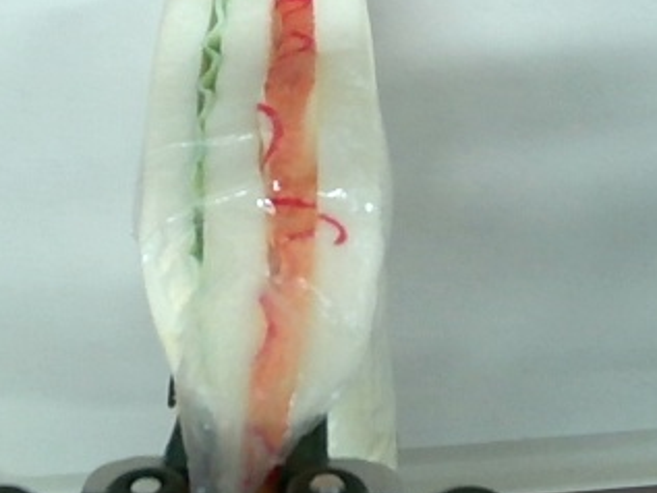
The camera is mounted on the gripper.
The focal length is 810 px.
Which has the lower depth value, the sandwich seen at (270, 220) or the tray seen at (649, 73)?
Answer: the sandwich
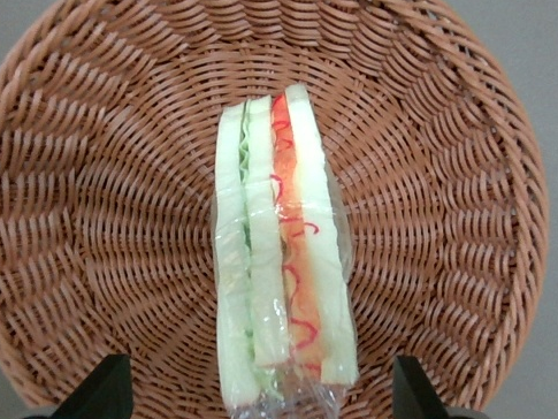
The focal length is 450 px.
Which has the lower depth value, the round reddish-brown basket seen at (67, 192) or the sandwich seen at (279, 250)?
Answer: the sandwich
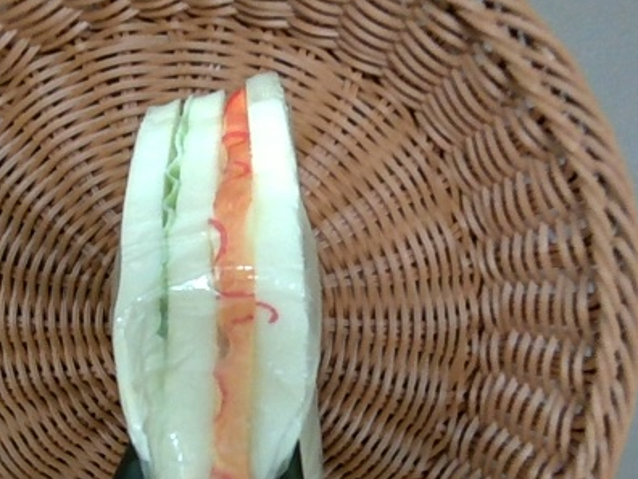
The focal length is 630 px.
Which has the lower depth value, the point at (497, 66) or the sandwich seen at (215, 341)?
Answer: the sandwich seen at (215, 341)
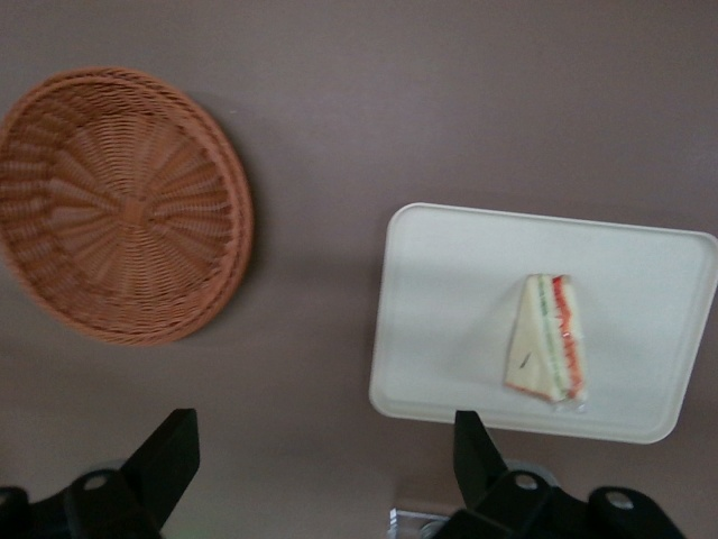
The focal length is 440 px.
Which has the lower depth value, the point at (599, 154) or the point at (240, 450)?
Answer: the point at (599, 154)
